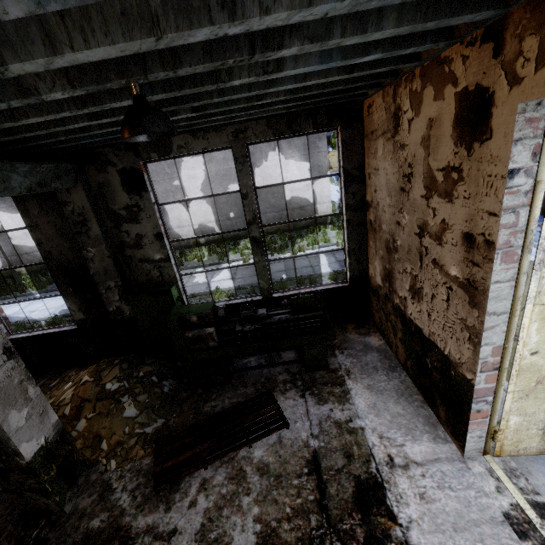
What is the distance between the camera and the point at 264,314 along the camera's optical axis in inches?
191

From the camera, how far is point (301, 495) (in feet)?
11.0

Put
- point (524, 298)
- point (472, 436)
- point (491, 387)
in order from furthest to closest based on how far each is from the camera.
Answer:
1. point (524, 298)
2. point (472, 436)
3. point (491, 387)

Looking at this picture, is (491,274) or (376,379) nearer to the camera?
(491,274)

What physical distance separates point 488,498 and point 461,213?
316 centimetres

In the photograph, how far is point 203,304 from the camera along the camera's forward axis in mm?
5074

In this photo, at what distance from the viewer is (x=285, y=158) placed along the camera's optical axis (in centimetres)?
1432

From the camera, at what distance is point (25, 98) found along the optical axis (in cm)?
198

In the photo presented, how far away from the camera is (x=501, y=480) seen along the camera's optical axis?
10.3ft

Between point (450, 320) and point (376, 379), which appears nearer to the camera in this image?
point (450, 320)

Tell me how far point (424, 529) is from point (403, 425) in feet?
4.00

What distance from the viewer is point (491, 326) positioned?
8.86 feet

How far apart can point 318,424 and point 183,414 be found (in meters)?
2.33

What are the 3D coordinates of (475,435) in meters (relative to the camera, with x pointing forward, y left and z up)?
(3.29, -2.45, -1.97)

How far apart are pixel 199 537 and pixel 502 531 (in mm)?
3212

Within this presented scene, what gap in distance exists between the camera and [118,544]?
3.18 metres

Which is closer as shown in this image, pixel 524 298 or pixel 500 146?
pixel 500 146

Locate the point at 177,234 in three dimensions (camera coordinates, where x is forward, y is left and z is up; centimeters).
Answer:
(1565, 545, 218)

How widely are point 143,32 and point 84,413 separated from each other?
546cm

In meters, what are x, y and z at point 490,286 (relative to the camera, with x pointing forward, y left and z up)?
(2.54, -2.02, -0.13)

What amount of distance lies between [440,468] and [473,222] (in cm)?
300

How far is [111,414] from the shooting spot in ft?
15.1

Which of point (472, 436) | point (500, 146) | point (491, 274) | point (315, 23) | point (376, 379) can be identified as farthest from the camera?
point (376, 379)
